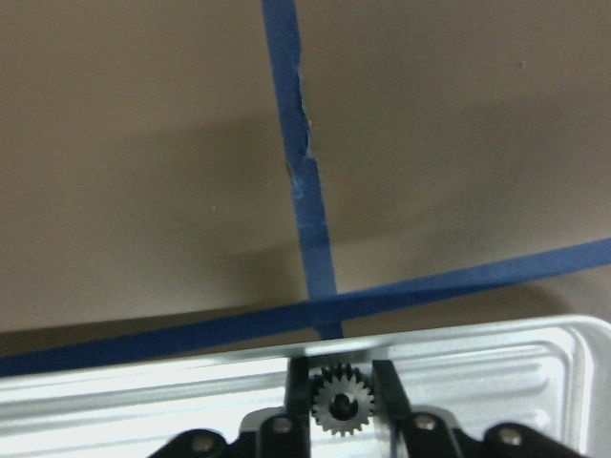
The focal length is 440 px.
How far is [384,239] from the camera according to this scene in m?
0.154

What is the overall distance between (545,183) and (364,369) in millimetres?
91

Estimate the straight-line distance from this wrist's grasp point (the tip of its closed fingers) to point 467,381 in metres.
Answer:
0.047

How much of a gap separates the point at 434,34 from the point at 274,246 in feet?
0.282

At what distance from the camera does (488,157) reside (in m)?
0.151

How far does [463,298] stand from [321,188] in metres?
0.066

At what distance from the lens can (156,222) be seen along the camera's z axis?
14.5 cm

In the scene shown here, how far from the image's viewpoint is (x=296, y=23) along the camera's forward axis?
0.450ft

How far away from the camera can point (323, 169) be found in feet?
0.482

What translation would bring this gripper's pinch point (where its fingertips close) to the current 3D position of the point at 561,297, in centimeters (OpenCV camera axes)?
(8.3, -3.2, 0.6)

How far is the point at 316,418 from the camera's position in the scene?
0.114m

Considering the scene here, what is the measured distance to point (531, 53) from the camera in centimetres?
14.6

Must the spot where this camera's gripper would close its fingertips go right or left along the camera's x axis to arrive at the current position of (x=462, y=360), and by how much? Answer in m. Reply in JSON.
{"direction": "right", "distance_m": 0.044}

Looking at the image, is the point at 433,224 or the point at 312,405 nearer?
the point at 312,405

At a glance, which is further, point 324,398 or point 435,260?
point 435,260

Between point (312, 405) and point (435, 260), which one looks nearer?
point (312, 405)

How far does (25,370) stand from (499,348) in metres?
0.165

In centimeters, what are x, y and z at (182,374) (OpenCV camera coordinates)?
(-4.1, 4.8, 14.7)

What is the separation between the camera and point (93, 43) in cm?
13.2

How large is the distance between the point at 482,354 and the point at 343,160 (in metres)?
0.086

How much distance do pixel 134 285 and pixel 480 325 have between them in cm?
12.0

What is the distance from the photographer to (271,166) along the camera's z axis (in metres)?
0.145

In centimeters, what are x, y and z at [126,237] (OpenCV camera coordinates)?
(-5.9, 0.3, 14.5)

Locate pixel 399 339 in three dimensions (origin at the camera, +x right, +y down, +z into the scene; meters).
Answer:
(0.032, 0.038, 0.154)
